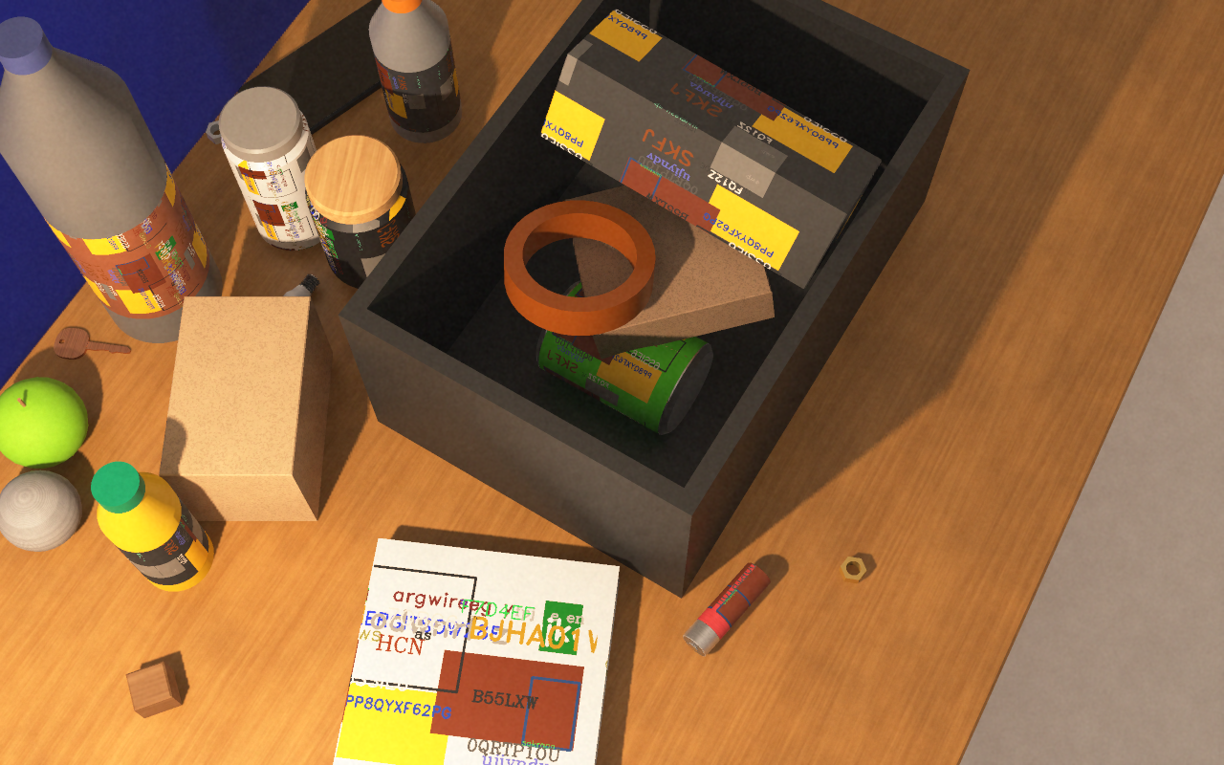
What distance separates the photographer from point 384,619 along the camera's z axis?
1.013 m

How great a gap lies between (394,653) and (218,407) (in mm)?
204

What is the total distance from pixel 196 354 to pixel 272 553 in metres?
0.151

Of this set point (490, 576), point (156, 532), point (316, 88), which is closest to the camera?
point (156, 532)

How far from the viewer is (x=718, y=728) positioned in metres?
1.006

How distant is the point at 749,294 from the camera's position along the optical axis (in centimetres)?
100.3

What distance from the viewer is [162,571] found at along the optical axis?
1008mm

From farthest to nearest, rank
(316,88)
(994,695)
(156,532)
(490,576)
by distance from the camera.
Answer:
(994,695)
(316,88)
(490,576)
(156,532)

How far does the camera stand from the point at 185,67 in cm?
152.6

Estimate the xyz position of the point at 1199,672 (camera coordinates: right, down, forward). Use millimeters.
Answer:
(651, 322, 1654)

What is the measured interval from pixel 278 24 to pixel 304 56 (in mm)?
455

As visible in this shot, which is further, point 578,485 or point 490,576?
point 490,576

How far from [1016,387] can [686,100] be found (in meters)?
0.344

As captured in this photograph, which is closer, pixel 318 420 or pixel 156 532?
pixel 156 532

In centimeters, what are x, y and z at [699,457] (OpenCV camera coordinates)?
(6.4, 5.5, 108.6)

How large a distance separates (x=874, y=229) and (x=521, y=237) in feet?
0.770

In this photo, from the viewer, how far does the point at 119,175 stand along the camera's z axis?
37.28 inches

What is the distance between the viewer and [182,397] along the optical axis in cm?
101.2

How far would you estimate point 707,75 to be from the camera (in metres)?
0.998

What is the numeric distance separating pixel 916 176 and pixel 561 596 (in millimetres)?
385

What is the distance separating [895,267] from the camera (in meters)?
1.155

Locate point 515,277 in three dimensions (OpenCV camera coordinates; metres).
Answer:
(-0.063, -0.068, 0.975)
